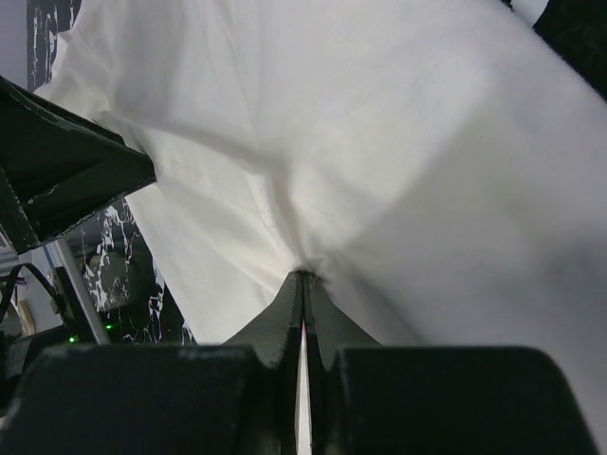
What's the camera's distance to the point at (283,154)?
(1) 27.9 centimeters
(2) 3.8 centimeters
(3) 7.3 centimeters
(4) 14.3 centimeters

4

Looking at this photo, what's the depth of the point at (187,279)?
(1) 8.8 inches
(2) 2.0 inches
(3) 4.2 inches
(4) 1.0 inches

1

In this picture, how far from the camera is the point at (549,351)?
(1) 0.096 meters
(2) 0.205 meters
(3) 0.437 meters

1

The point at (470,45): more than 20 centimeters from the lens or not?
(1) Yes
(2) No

2

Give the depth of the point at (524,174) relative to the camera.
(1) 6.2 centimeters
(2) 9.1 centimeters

2

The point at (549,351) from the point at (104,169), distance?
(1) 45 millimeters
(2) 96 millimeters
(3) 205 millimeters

3

